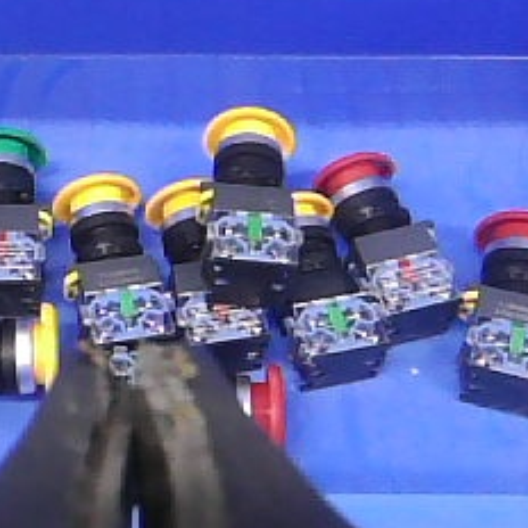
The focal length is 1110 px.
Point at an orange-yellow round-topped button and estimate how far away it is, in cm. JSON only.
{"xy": [242, 119], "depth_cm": 46.3}
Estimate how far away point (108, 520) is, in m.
0.094
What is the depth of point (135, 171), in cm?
51.3
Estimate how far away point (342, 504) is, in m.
0.250
